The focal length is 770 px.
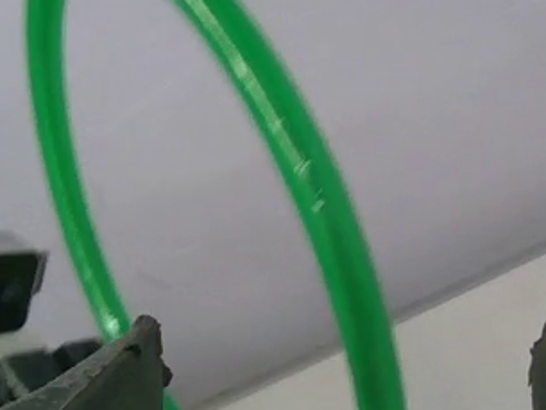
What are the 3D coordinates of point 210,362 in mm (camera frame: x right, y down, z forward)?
(-61, 159, 781)

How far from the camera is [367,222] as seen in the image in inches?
29.96

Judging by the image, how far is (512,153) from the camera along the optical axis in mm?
769

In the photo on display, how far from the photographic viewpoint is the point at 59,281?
0.700 metres

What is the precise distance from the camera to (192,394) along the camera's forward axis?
0.796 metres

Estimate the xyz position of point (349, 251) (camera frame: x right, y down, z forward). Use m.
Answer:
(0.016, 0.009, 0.154)

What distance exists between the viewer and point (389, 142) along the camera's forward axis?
724 millimetres

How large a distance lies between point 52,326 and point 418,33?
42.0 cm

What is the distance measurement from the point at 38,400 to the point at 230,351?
2.251ft

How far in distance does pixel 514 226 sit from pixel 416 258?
117 mm

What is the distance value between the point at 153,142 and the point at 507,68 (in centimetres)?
33.6

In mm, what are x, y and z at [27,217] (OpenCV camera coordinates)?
(-200, 12, 663)

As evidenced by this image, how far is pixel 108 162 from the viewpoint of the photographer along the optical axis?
66.0 centimetres

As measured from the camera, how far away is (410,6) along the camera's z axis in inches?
26.25

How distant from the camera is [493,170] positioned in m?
0.774

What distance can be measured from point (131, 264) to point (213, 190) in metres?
0.100

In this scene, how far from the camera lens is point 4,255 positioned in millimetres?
342
